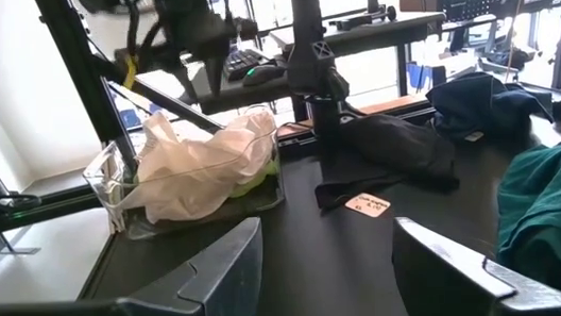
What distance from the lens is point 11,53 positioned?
3048mm

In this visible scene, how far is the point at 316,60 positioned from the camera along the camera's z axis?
1.821 feet

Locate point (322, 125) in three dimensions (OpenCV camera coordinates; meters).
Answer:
(0.075, -0.057, 0.609)

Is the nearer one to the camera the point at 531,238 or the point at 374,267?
the point at 531,238

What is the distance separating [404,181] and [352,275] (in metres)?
0.192

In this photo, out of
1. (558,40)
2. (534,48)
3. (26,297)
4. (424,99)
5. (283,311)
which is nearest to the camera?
(283,311)

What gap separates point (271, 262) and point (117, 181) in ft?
1.004

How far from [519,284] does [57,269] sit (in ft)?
8.284

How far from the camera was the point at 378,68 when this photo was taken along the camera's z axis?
2.880 metres

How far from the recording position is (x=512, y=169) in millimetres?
396

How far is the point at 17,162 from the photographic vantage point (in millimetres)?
3318

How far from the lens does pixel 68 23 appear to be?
507 millimetres

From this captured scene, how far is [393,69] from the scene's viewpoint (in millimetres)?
2738

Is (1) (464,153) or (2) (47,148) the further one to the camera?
(2) (47,148)

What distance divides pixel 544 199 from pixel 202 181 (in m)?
0.374

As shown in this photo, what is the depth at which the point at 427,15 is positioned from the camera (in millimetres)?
953

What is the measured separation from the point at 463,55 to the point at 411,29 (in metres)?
2.771

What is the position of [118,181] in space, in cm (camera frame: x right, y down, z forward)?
(-25.3, 3.7, 55.0)

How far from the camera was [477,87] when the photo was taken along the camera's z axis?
53.9 cm

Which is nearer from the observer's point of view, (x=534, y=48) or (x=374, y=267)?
(x=374, y=267)

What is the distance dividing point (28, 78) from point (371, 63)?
9.784 ft

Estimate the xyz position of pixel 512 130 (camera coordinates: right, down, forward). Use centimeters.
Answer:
(36.3, -4.3, 52.2)

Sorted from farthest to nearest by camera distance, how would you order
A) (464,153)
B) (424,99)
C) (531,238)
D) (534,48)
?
(534,48) > (424,99) > (464,153) > (531,238)
